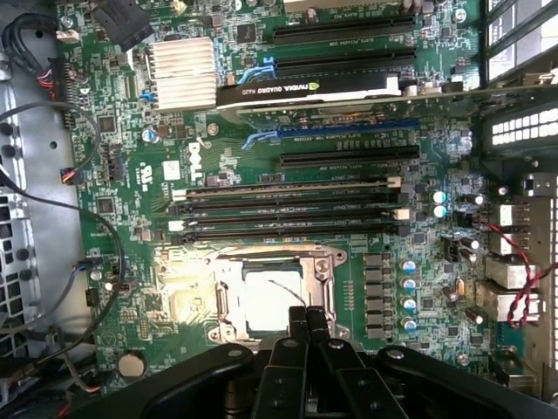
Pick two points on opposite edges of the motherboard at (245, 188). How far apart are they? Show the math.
Actual size ~ 28.7 cm
Edge pixels: (78, 196), (484, 178)
Size in the image = sqrt((484 - 78)**2 + (196 - 178)**2) = 406 px
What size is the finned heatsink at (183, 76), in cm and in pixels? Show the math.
Actual size ~ 4.6 cm
Edge pixels: (180, 40), (186, 109)
Size in the image = sqrt((186 - 180)**2 + (109 - 40)**2) = 69 px
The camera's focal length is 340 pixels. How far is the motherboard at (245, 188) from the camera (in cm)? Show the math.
Depth = focal length * actual size / size in the image = 340 * 28.7 / 406 = 24.0 cm
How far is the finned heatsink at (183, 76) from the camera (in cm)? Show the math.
Depth = focal length * actual size / size in the image = 340 * 4.6 / 69 = 22.7 cm
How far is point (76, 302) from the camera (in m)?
0.28
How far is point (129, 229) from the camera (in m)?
0.25
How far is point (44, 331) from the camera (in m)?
0.28
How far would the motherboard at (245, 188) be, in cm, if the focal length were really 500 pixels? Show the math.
Depth = focal length * actual size / size in the image = 500 * 28.7 / 406 = 35.3 cm
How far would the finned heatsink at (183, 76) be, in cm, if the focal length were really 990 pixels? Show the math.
Depth = focal length * actual size / size in the image = 990 * 4.6 / 69 = 66.0 cm
